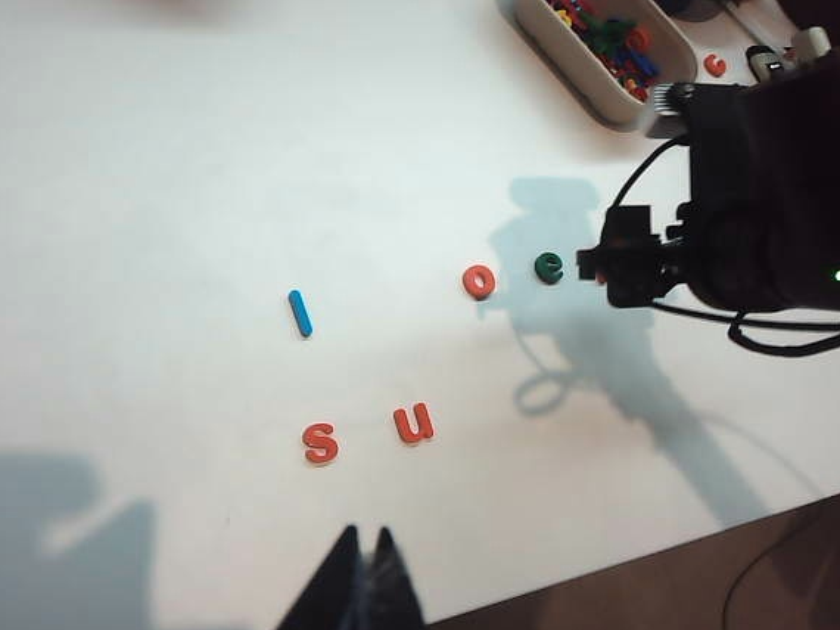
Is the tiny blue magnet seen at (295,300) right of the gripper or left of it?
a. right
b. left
b. left
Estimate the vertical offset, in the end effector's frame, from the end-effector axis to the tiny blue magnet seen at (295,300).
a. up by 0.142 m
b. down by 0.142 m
b. down by 0.142 m
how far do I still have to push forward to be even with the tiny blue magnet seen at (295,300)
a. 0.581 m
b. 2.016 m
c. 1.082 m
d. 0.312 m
d. 0.312 m
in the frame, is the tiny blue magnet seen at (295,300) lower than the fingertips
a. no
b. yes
a. no
